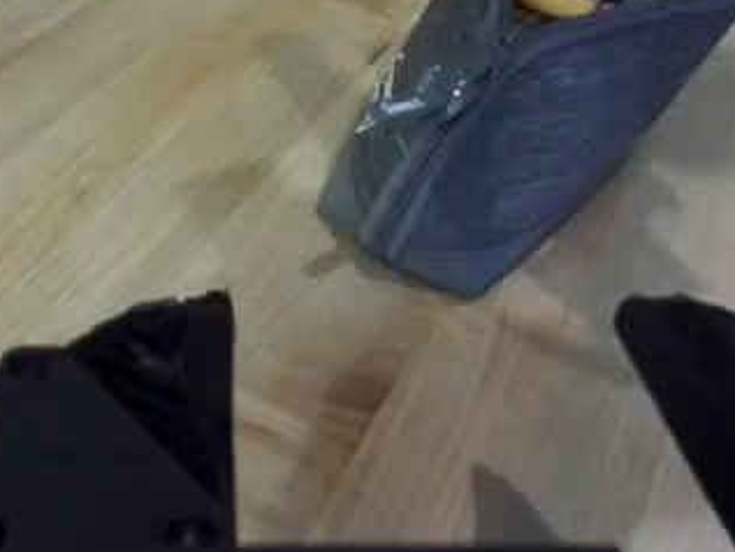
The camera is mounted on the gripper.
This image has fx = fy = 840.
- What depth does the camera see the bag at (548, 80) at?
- Looks like 0.317 m.
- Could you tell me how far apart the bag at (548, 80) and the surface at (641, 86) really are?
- Around 0.061 m, point to point.
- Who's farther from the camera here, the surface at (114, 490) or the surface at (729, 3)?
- Farther: the surface at (729, 3)
